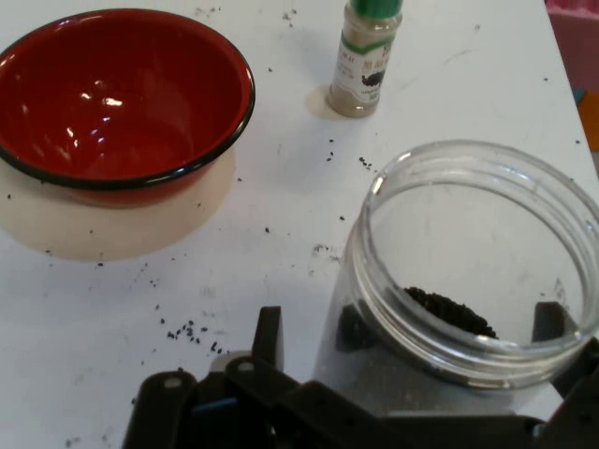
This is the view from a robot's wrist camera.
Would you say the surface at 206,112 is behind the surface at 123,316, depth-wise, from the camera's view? Yes
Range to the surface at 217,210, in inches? 14.2
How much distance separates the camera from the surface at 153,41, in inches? 15.0
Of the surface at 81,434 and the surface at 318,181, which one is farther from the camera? surface at 318,181
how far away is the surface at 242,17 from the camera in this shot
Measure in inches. 19.1
